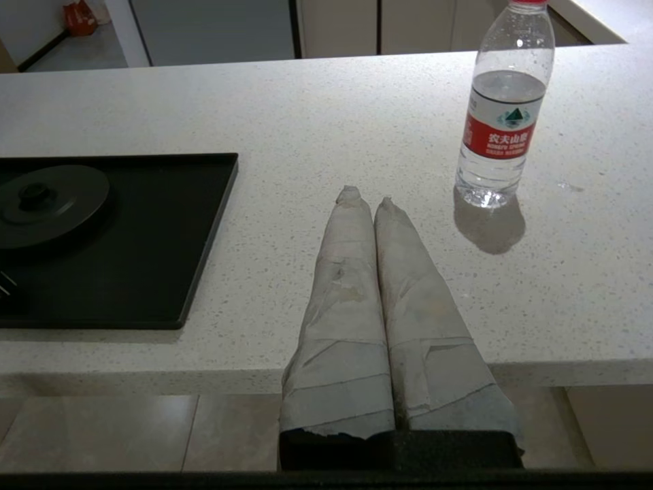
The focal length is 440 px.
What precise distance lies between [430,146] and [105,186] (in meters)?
0.367

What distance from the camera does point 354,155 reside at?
0.512 m

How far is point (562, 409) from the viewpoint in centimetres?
112.8

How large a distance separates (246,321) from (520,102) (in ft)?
0.944

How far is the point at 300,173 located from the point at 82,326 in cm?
26.4

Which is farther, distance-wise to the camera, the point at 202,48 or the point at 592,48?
the point at 202,48

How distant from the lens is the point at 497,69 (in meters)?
0.351

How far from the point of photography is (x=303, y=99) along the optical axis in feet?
2.031

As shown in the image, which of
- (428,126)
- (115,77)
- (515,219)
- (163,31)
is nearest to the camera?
(515,219)

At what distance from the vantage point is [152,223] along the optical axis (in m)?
0.446

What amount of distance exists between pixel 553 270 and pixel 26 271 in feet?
1.572

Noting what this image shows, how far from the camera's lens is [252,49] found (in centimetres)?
166.0

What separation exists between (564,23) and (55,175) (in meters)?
0.952

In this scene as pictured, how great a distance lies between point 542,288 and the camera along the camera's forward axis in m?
0.361

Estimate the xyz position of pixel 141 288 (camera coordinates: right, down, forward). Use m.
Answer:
(-0.164, 0.039, 0.386)

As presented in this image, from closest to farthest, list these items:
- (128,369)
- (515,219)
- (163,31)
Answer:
(128,369)
(515,219)
(163,31)

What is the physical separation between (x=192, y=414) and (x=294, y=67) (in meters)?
0.872

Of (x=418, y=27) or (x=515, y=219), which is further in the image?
(x=418, y=27)

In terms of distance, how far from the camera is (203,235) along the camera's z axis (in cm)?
42.8

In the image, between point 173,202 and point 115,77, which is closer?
point 173,202

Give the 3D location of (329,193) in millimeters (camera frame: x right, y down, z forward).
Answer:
(3, -54, 466)

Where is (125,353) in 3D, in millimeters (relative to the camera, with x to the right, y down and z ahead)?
(-158, 85, 342)

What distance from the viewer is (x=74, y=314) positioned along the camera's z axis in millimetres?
369
